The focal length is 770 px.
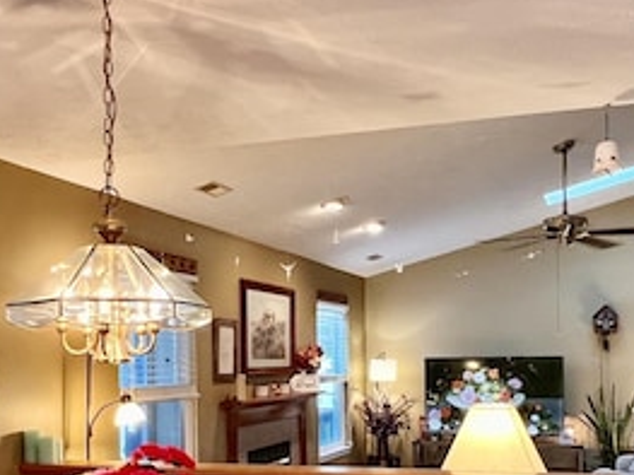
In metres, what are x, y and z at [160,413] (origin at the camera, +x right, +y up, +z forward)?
(-0.97, -1.09, 4.62)

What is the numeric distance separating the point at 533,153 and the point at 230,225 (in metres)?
2.18

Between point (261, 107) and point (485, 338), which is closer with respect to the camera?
point (261, 107)

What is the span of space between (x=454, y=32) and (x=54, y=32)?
1161 millimetres

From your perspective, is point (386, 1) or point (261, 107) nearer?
point (386, 1)

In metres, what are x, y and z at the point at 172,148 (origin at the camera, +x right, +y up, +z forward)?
(-0.64, 0.38, 3.53)

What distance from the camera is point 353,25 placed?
2.32 metres

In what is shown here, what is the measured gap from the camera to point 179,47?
2486 millimetres

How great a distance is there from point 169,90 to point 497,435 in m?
1.77

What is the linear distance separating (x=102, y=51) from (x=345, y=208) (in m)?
3.41

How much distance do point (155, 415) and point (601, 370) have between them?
5609 mm

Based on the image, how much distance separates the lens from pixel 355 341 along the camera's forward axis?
28.7ft

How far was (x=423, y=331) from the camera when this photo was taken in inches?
358

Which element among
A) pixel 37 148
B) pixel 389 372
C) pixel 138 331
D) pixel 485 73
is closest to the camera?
pixel 138 331

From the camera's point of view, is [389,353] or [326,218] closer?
[326,218]

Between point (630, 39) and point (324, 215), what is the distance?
11.6ft

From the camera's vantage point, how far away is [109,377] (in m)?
4.03

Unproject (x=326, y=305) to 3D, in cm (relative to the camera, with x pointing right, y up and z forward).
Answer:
(10, -72, 783)

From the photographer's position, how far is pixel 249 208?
17.1 feet

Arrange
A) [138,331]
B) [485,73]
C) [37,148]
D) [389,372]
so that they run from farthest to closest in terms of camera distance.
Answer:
[389,372] > [37,148] > [485,73] > [138,331]

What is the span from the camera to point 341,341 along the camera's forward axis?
8.28m

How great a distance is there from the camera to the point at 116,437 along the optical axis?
13.1ft

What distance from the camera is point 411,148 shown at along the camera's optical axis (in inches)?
184
